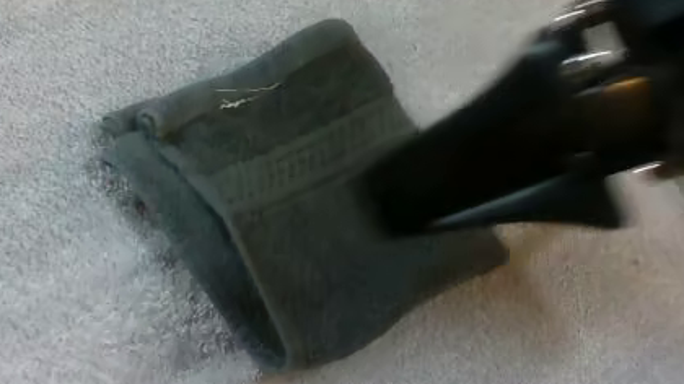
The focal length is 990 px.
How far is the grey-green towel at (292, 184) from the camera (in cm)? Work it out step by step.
Real span ≈ 12.9 cm
Opposite edges: (218, 77), (390, 326)
Span in the image = √((390 − 218)² + (326 − 77)²) = 303 px
Depth = focal length × real span ÷ span in the image = 990 × 12.9 ÷ 303 = 42.1 cm
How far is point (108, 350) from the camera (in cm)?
35.4
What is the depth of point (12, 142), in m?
0.370
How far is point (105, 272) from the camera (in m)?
0.365
